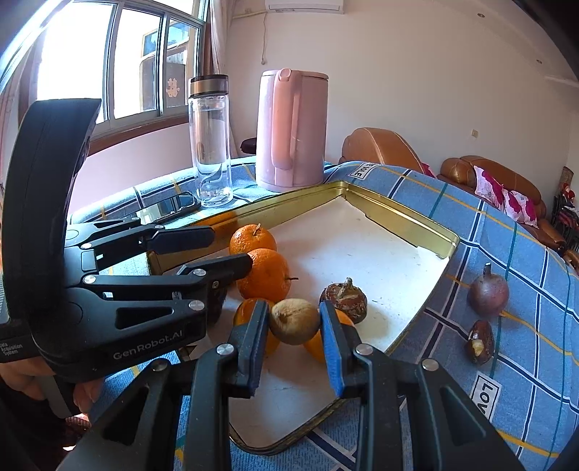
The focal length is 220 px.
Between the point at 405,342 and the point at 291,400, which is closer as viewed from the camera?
the point at 291,400

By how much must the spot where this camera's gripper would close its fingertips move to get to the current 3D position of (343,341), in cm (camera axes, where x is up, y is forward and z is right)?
(0.0, -4.7, 2.0)

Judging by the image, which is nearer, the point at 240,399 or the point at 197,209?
the point at 240,399

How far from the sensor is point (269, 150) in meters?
0.36

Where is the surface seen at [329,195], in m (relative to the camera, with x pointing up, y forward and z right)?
(0.080, 0.322, 0.056)

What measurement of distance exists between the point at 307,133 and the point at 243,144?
174.2 cm

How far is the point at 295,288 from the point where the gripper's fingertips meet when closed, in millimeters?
72

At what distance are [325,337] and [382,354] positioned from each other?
30mm

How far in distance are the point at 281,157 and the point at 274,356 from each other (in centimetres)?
27.1

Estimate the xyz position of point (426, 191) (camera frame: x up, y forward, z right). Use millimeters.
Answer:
(100, 325, 232)

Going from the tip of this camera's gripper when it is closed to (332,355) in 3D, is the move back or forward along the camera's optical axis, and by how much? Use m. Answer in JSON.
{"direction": "back", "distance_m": 0.051}

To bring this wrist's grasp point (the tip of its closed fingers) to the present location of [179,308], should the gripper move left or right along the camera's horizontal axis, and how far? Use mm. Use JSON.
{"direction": "left", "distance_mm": 49}

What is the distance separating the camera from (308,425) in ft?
0.25

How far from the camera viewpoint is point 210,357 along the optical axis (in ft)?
0.23

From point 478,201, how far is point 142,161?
1.58 meters

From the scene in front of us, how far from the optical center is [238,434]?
0.10 m

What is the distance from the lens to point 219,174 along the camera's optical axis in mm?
330

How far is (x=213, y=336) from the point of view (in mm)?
153

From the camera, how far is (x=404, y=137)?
2.00m

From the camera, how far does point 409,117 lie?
1.85 metres

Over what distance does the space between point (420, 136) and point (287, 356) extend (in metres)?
2.66

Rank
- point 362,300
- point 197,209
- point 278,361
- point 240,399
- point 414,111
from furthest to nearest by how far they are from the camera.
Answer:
point 414,111, point 197,209, point 362,300, point 278,361, point 240,399

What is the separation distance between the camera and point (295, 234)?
0.27 metres

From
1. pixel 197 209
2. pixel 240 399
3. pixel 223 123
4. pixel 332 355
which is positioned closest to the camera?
pixel 332 355

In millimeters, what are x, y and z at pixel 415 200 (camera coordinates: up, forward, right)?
(82, 323, 205)

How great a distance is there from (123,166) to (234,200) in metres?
1.16

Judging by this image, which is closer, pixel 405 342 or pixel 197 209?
pixel 405 342
